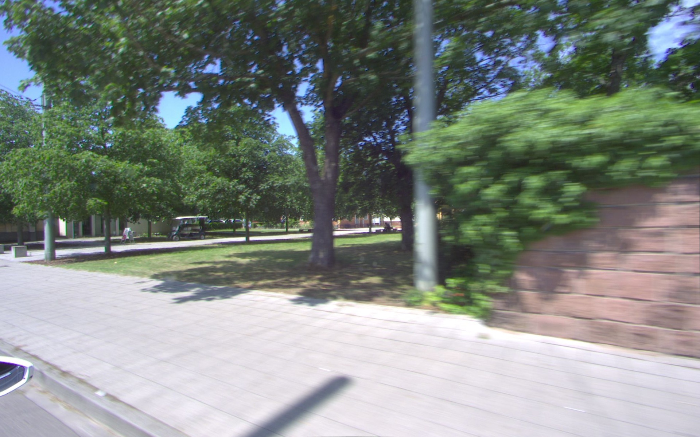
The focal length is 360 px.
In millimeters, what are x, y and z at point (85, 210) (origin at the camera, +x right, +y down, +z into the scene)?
(-11394, -613, 15388)

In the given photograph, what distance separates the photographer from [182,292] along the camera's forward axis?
687 centimetres

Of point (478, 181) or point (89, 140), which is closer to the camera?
point (478, 181)

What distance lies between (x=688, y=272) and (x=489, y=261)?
168 cm

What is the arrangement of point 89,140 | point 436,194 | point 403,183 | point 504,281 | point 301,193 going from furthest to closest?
point 301,193, point 89,140, point 403,183, point 436,194, point 504,281

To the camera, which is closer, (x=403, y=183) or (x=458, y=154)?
(x=458, y=154)

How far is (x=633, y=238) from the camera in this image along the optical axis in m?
3.39

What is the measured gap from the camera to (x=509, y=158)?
3685 mm

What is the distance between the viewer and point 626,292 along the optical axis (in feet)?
11.2

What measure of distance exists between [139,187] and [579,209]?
17.4 m

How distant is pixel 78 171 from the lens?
14.8 metres

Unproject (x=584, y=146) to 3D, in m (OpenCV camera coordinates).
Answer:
(2.17, -0.70, 3.32)

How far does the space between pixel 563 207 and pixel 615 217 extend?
18.5 inches

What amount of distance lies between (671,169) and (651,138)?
33 centimetres

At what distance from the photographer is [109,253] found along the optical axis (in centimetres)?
1669

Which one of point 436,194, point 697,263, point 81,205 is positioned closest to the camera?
point 697,263

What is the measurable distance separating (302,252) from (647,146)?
12714mm

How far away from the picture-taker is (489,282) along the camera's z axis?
4092mm

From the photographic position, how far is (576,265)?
3633mm

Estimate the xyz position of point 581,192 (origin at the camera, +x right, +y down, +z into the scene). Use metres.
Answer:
(2.16, -0.30, 3.35)

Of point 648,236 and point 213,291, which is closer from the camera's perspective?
point 648,236

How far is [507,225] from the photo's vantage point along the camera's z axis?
3852mm

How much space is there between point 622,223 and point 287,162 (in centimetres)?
2375
